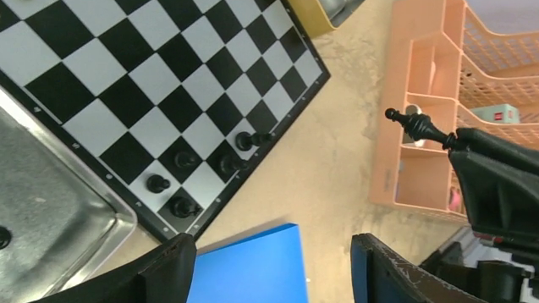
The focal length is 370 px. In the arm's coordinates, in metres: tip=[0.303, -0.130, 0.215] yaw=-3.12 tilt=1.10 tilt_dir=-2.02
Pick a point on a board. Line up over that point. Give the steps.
Board: at (155, 63)
Going straight down, the gripper lands at: (128, 225)
Offset right in the image: about 0.012 m
Offset up in the image: about 0.134 m
Image right, in the arm's axes = (cos(yaw), sin(yaw)) = (cos(-3.12), sin(-3.12)) = (-1.000, -0.022)
Image up, in the arm's axes = (-sin(yaw), cos(yaw)) = (0.022, -1.000)
Move = offset right * image right + offset up * image up = 0.012 * (-1.000, -0.022) + 0.134 * (0.022, -1.000) = (-0.009, -0.134) m
Target = tip + move = (0.303, -0.130) + (-0.009, -0.134) = (0.294, -0.264) m
Length of the move = sqrt((-0.009)^2 + (-0.134)^2) = 0.134 m
Lined up already (within 0.02 m)? 0.134 >= 0.02, so no
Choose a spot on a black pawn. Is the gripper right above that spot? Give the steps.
Black pawn: at (247, 140)
Going straight down, the gripper lands at: (128, 225)
Offset right in the image: about 0.104 m
Offset up in the image: about 0.080 m
Image right, in the arm's axes = (cos(yaw), sin(yaw)) = (cos(-3.12), sin(-3.12)) = (-1.000, -0.022)
Image up, in the arm's axes = (-sin(yaw), cos(yaw)) = (0.022, -1.000)
Move = offset right * image right + offset up * image up = 0.104 * (-1.000, -0.022) + 0.080 * (0.022, -1.000) = (-0.102, -0.082) m
Target = tip + move = (0.303, -0.130) + (-0.102, -0.082) = (0.201, -0.212) m
Length of the move = sqrt((-0.102)^2 + (-0.082)^2) = 0.131 m
Lined up (within 0.02 m)? 0.131 >= 0.02, so no
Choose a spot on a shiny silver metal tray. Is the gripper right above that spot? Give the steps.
Shiny silver metal tray: at (13, 183)
Going straight down, the gripper lands at: (128, 225)
Offset right in the image: about -0.074 m
Offset up in the image: about 0.030 m
Image right, in the arm's axes = (cos(yaw), sin(yaw)) = (cos(-3.12), sin(-3.12)) = (-1.000, -0.022)
Image up, in the arm's axes = (-sin(yaw), cos(yaw)) = (0.022, -1.000)
Move = offset right * image right + offset up * image up = -0.074 * (-1.000, -0.022) + 0.030 * (0.022, -1.000) = (0.075, -0.028) m
Target = tip + move = (0.303, -0.130) + (0.075, -0.028) = (0.378, -0.158) m
Length of the move = sqrt(0.075^2 + (-0.028)^2) = 0.080 m
Lined up (within 0.02 m)? 0.080 >= 0.02, so no
